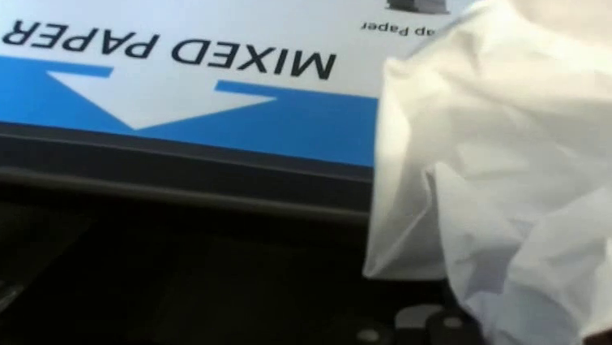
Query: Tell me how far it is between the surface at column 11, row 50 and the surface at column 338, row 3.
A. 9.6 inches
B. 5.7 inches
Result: B
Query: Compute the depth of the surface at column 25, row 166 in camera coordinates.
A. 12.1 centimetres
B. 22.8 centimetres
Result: B
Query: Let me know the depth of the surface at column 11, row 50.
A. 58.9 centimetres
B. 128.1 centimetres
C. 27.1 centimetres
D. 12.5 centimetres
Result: C
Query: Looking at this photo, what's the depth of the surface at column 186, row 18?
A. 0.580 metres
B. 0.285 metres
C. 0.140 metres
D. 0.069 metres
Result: B
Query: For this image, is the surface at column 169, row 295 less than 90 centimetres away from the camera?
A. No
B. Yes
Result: B
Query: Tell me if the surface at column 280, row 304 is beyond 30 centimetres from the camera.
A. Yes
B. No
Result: A
